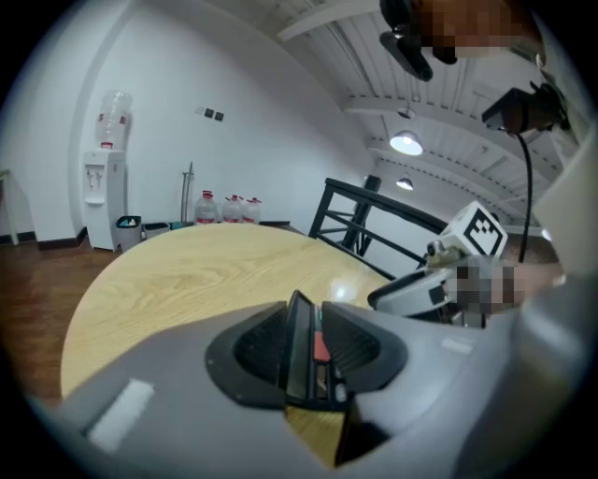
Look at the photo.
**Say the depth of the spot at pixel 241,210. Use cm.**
The depth is 173.0 cm.

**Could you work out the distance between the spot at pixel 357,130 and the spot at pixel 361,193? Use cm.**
About 348.5 cm apart.

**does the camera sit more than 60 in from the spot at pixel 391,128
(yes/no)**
Yes.

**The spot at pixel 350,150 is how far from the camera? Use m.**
Estimated at 3.237 m.

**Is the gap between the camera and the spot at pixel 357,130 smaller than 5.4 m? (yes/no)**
Yes.

